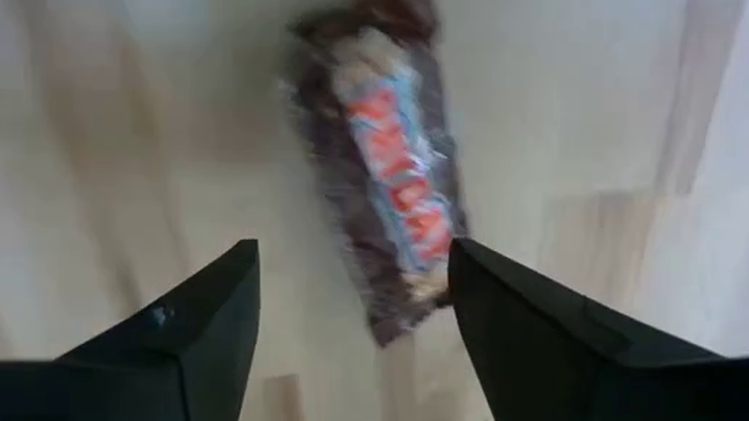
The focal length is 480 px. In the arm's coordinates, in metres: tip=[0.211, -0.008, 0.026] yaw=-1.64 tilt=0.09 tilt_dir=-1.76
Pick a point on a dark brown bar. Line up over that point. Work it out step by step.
Dark brown bar: pixel (386, 156)
Going straight down, the gripper lands at: (353, 221)
Gap right in the picture ≈ 0.009 m
Gap up in the picture ≈ 0.019 m
Picture right, in the arm's axes = (cos(yaw), sin(yaw)) = (cos(-1.64), sin(-1.64)) = (-0.069, -0.998)
Picture up, in the arm's axes = (-sin(yaw), cos(yaw)) = (0.998, -0.069)
Move = gap right · picture right + gap up · picture up = 0.009 · (-0.069, -0.998) + 0.019 · (0.998, -0.069) = (0.018, -0.010) m
New position = tip + move = (0.211, -0.008) + (0.018, -0.010) = (0.229, -0.018) m
Distance to move = √(0.018² + (-0.010)²) = 0.021 m
Lined up already (within 0.02 m)? 0.021 ≥ 0.02, so no
